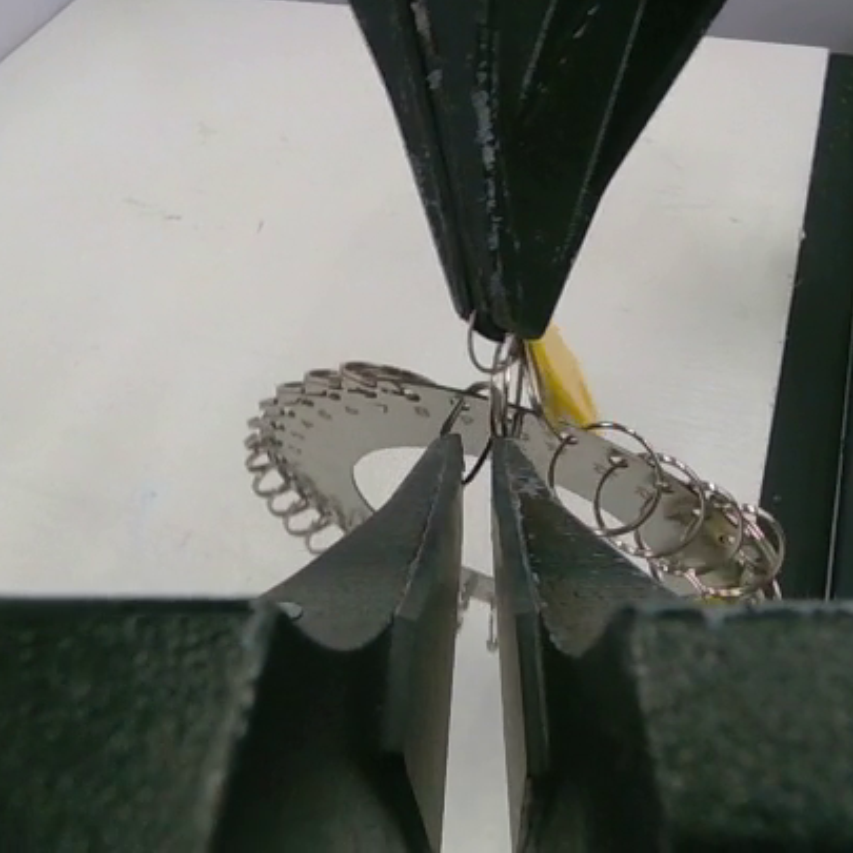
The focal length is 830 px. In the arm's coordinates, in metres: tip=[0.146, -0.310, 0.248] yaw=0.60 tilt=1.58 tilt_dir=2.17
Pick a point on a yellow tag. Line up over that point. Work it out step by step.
Yellow tag: at (569, 405)
Spot straight below the gripper: (544, 781)
Error right in the image ≈ 0.018 m
Error up in the image ≈ 0.016 m
Image right, in the arm's axes = (cos(yaw), sin(yaw)) = (cos(0.60), sin(0.60)) = (0.825, 0.565)
Image up, in the arm's axes = (-sin(yaw), cos(yaw)) = (-0.565, 0.825)
Move = error right · image right + error up · image up = 0.018 · (0.825, 0.565) + 0.016 · (-0.565, 0.825) = (0.006, 0.023) m
Goal = tip + move = (0.146, -0.310) + (0.006, 0.023) = (0.152, -0.287) m
Length of the move = √(0.006² + 0.023²) = 0.024 m
Lined up already (within 0.02 m)? 0.024 ≥ 0.02, so no
